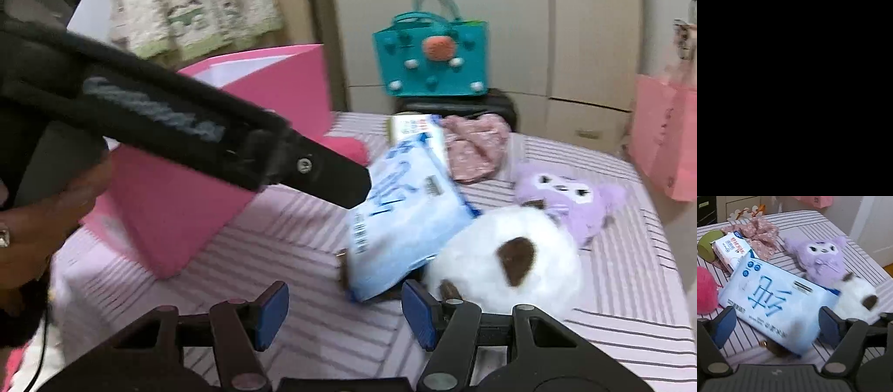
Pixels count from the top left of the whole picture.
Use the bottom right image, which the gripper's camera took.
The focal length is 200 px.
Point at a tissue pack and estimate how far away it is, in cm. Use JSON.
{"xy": [773, 304], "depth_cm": 21.2}
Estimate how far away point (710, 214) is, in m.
0.836
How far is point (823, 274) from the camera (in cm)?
27.4
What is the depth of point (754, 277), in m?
0.227
